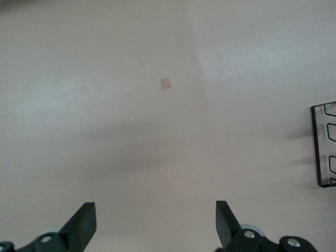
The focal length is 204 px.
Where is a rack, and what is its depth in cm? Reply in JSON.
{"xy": [324, 147], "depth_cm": 53.7}
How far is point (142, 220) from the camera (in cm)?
61.6
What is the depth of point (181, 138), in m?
0.562
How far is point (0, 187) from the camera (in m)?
0.633
